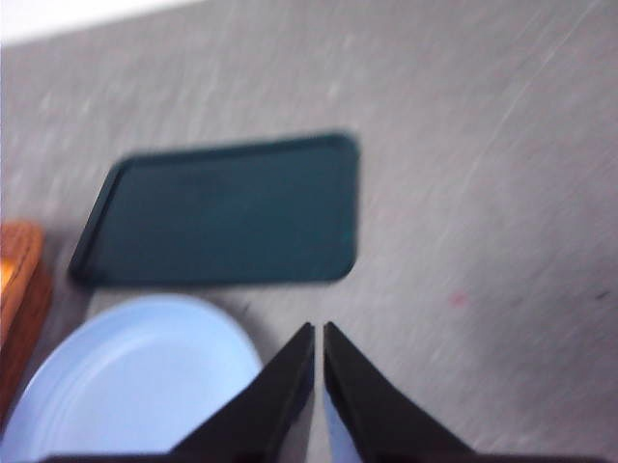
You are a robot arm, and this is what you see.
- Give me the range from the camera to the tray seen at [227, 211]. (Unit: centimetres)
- About 39.4 cm.
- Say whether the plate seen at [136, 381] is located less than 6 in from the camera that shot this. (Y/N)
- N
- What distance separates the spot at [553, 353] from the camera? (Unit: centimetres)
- Roughly 27.6 cm from the viewpoint.
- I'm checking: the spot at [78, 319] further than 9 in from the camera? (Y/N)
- Y
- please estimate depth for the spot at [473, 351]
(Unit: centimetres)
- Its depth is about 28.8 cm.
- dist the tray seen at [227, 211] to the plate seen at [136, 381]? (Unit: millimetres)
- Around 156 mm.
